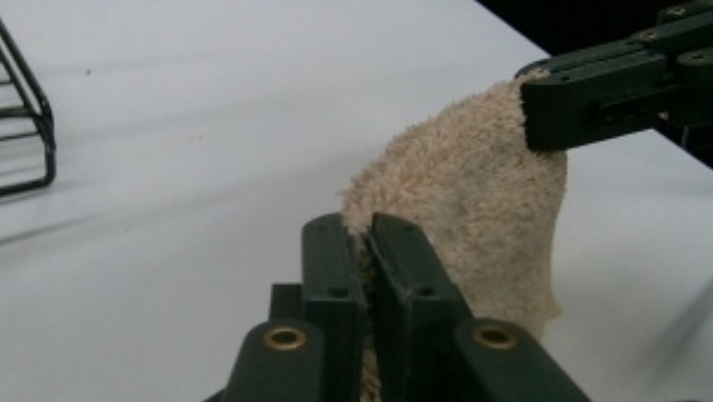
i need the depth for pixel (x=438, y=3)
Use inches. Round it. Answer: 23
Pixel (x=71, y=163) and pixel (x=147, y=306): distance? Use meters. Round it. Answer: 0.09
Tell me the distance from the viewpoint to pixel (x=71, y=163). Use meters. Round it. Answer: 0.24
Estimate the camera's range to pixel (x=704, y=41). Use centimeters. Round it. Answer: 18
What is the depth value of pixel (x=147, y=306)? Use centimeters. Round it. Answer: 20
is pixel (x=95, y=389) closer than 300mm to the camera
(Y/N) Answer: Y.
